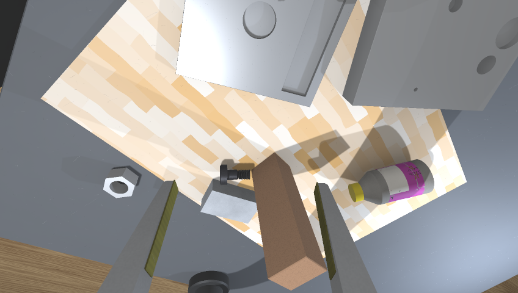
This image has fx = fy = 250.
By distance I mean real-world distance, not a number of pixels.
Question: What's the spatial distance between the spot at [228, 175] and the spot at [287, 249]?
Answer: ~14.7 centimeters.

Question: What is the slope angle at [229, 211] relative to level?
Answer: ~0°.

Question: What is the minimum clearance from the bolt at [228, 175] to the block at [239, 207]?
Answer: ~0.9 centimeters.

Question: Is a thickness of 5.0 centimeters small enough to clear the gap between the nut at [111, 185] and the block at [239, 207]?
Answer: Yes.

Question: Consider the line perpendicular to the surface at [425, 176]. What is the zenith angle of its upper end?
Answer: ~45°.

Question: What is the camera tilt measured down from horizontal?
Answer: ~56°.

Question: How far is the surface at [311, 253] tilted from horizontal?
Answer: ~90°.

